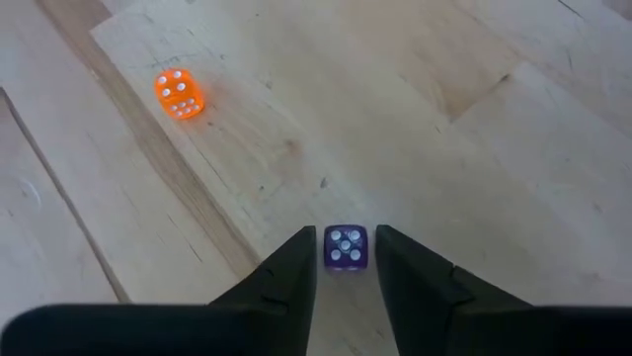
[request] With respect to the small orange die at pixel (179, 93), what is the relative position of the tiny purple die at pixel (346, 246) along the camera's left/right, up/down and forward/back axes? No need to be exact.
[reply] 6 centimeters to the right, 5 centimeters down, 1 centimeter back
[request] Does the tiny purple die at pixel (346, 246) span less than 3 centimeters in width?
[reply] yes
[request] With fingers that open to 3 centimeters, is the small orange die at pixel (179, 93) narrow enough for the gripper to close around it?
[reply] yes
